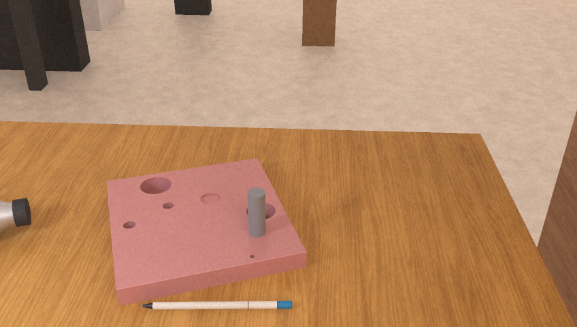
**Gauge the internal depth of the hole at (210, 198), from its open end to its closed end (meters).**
0.003m

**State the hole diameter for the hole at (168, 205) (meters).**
0.013m

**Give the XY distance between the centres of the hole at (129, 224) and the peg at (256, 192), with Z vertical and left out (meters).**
0.140m

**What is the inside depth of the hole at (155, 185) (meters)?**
0.020m

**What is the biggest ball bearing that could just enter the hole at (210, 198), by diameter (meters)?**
0.023m

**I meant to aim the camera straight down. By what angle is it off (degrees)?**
59°

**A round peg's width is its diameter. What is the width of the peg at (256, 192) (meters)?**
0.019m

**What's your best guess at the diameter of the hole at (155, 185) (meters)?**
0.037m

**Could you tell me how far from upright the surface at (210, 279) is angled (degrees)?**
0°

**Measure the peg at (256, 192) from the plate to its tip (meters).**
0.051m

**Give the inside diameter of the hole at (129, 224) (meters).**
0.013m

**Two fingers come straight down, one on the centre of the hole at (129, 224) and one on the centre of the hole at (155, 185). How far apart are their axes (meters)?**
0.079m

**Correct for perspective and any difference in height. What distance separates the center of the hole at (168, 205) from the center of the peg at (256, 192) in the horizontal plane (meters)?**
0.114m

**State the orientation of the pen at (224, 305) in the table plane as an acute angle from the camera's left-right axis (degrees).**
1°

